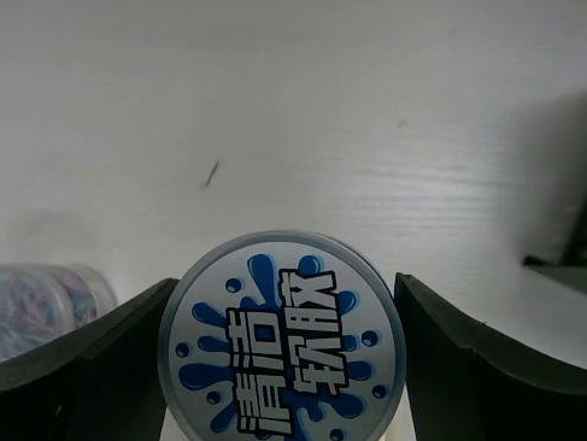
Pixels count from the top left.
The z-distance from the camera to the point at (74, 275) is 24.6 centimetres.
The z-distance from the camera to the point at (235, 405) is 11.4 centimetres.
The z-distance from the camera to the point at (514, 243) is 25.2 centimetres.
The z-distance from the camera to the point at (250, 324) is 11.5 centimetres.
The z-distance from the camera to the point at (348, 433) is 11.1 centimetres.
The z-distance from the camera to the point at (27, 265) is 23.4 centimetres.
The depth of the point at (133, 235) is 27.4 centimetres.
